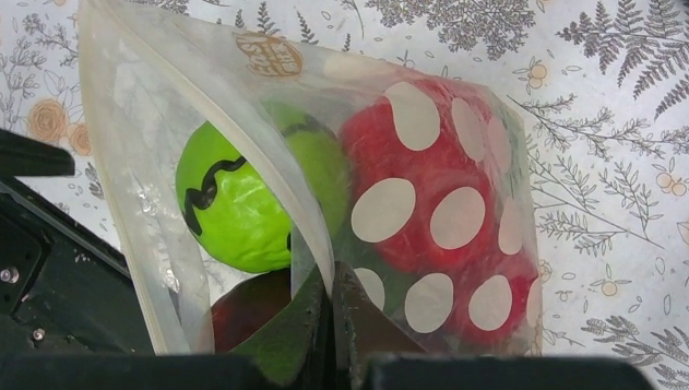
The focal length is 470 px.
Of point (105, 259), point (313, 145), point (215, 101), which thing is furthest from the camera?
point (105, 259)

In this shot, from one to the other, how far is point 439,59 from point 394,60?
31 millimetres

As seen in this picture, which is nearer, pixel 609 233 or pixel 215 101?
pixel 215 101

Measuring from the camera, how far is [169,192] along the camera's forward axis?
0.22m

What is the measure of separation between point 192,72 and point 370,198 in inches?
2.63

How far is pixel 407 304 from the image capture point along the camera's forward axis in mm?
162

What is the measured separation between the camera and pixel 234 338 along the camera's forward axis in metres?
0.20

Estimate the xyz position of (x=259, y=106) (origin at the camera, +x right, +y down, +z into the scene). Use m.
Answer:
(-0.023, -0.024, 0.128)

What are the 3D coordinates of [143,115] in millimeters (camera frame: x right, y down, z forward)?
(-84, -33, 197)

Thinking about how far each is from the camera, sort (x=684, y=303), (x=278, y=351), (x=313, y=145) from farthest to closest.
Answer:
(x=684, y=303)
(x=313, y=145)
(x=278, y=351)

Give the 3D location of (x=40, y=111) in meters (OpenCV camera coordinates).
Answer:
(-0.256, -0.070, 0.392)

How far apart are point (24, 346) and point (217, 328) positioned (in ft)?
0.92

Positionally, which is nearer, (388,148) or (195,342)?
(388,148)

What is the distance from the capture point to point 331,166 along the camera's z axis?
0.15 m

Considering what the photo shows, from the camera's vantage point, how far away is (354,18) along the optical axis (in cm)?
34.7

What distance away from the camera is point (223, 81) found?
0.13 meters

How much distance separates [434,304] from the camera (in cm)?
17.0

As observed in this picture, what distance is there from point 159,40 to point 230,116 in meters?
0.04

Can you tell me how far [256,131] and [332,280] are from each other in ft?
0.14

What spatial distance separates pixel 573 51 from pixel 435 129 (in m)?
0.19

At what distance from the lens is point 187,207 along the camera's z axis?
203 mm

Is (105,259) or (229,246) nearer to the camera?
(229,246)

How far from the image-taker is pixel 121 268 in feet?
1.20
